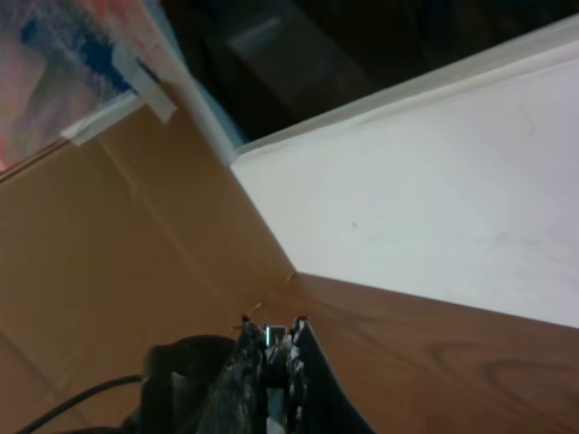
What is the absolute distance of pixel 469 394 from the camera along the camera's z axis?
0.531 m

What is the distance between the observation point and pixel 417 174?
1.873 feet

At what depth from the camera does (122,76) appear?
0.884 meters

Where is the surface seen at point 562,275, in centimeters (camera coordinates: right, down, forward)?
(33.8, 7.2, 50.1)

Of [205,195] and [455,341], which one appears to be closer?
[455,341]

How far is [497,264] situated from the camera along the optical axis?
56.5 cm

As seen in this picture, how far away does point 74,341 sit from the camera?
32.48 inches

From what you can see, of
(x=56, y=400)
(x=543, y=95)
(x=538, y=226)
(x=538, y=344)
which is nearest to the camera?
(x=543, y=95)

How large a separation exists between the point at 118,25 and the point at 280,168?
0.503 meters

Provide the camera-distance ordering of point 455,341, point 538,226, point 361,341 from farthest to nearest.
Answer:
point 361,341 > point 455,341 > point 538,226

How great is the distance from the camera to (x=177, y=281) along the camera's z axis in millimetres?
949

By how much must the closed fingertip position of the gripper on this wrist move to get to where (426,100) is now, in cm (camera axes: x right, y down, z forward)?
(17.4, -17.8, 39.6)

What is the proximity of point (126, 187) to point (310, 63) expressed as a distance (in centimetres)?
50.3

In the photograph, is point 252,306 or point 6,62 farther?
point 252,306

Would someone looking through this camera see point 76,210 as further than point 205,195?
No

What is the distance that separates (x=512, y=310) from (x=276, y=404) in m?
0.640

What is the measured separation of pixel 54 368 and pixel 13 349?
9.1cm

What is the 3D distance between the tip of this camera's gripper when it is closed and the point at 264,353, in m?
0.015

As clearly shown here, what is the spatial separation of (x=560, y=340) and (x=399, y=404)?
0.229 meters

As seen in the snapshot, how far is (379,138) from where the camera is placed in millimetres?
583

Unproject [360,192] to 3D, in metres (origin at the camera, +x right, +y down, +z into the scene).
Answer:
(0.122, -0.044, 0.694)

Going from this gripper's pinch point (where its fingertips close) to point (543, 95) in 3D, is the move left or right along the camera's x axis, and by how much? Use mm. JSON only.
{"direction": "right", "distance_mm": 254}

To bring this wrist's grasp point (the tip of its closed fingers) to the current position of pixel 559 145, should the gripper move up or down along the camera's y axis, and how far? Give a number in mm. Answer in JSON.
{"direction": "up", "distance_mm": 108}

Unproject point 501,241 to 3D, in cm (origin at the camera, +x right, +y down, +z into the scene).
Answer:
(28.3, 3.3, 53.8)

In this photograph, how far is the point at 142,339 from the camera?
2.965 feet

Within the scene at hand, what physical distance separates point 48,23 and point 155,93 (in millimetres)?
255

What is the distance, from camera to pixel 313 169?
75.6cm
